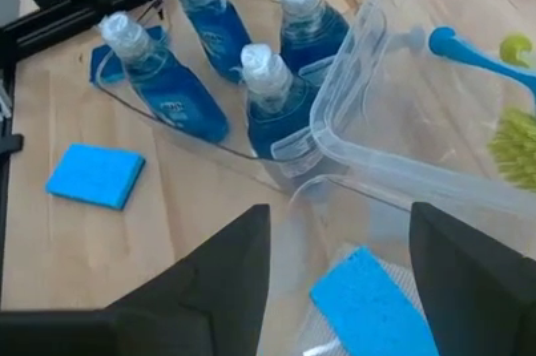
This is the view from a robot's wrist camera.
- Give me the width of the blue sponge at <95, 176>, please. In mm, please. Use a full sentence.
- The span of the blue sponge at <95, 176> from edge to edge is 65 millimetres.
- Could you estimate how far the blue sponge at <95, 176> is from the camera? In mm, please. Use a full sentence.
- Seen from the camera, the blue sponge at <95, 176> lies at a depth of 480 millimetres.
